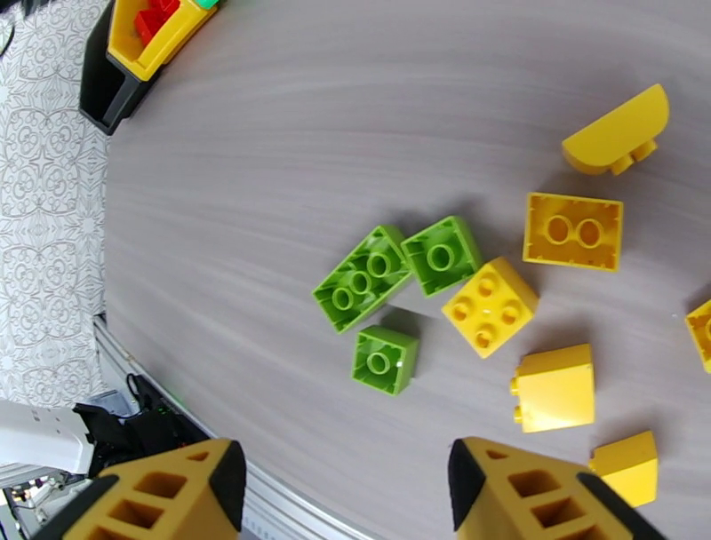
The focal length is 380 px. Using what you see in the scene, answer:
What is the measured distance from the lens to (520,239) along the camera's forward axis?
0.593 feet

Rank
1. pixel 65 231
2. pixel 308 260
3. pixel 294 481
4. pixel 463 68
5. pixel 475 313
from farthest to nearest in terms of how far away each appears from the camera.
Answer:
pixel 65 231
pixel 294 481
pixel 308 260
pixel 463 68
pixel 475 313

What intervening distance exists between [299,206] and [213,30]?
227 millimetres

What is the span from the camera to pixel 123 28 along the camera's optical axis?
28.7 cm

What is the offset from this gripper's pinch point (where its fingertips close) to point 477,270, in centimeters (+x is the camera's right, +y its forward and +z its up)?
(5.7, 8.5, 5.1)

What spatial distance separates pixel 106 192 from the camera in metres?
0.464

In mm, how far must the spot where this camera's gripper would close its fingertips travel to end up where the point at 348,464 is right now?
198

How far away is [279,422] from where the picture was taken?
299mm

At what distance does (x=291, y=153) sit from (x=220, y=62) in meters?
0.141

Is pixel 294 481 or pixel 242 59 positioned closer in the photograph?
pixel 242 59

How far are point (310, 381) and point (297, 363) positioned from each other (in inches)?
0.67

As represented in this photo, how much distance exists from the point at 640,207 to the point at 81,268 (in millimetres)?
732

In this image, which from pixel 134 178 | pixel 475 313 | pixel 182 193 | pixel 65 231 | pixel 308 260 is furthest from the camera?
pixel 65 231

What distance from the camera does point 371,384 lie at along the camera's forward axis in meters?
0.213

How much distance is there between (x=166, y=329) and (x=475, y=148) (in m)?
0.369

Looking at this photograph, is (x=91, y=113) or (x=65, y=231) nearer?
(x=91, y=113)

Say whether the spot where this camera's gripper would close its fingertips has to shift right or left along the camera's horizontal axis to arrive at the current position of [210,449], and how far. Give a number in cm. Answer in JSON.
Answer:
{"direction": "left", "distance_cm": 3.8}

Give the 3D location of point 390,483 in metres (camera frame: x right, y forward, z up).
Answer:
(0.027, 0.244, -0.154)

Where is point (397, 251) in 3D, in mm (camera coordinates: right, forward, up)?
(23, 195, 12)

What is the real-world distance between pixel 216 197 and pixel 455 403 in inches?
9.86

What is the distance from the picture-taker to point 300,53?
0.241 m

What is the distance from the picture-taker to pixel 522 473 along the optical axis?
2.68 inches

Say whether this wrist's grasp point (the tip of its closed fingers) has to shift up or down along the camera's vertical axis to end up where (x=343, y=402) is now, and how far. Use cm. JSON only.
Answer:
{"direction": "down", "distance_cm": 4.2}

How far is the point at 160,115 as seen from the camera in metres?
0.356

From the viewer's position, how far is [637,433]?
148 millimetres

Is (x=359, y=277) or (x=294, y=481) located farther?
(x=294, y=481)

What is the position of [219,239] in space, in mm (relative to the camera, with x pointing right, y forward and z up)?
(-116, 310, 30)
